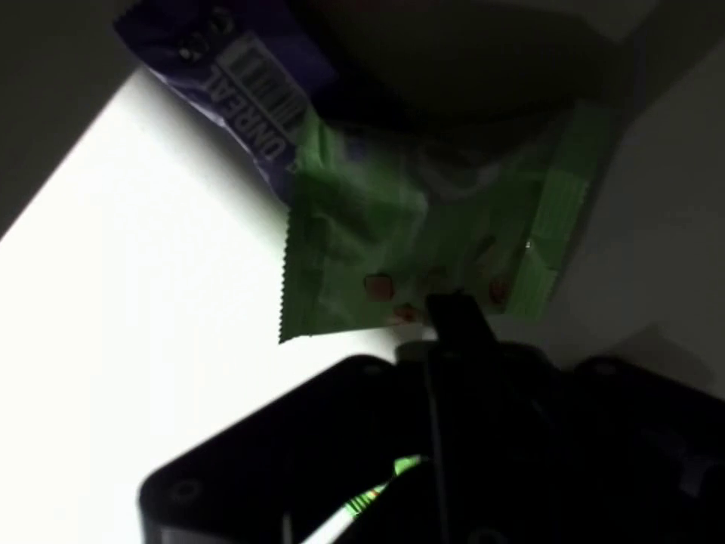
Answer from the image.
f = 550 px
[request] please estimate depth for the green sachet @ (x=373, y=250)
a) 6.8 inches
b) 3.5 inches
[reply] a
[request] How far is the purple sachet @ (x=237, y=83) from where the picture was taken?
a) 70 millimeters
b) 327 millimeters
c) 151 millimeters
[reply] c
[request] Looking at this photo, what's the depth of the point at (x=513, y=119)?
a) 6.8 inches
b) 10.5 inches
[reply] a
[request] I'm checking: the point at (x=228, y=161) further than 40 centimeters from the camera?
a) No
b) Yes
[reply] a
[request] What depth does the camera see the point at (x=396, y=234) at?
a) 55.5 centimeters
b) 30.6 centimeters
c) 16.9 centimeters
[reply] c
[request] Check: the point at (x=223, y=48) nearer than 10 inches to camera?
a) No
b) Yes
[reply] b
